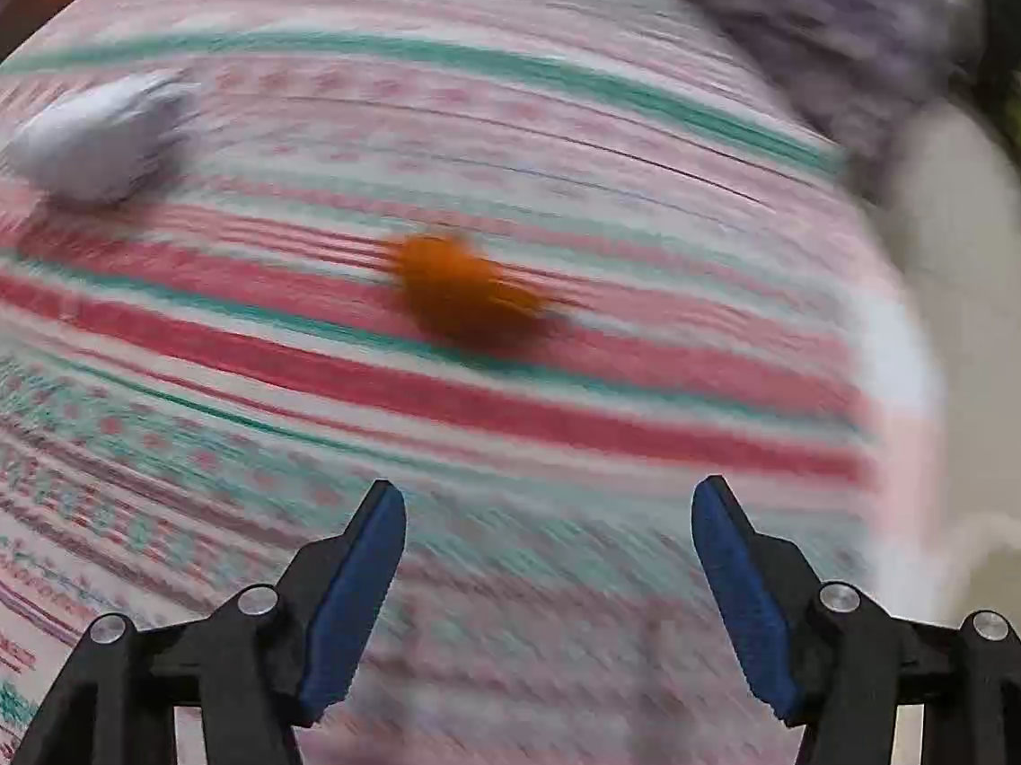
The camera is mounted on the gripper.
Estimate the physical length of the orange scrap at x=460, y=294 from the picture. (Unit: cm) Probably 5 cm.
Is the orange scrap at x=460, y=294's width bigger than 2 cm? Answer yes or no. Yes
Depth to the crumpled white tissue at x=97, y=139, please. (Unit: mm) It's about 146 mm away.
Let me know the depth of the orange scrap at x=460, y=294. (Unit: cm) It's roughly 16 cm from the lens.
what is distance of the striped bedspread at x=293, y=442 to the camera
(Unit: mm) Somewhere near 157 mm.
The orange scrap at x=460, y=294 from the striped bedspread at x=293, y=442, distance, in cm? Somewhere around 7 cm.
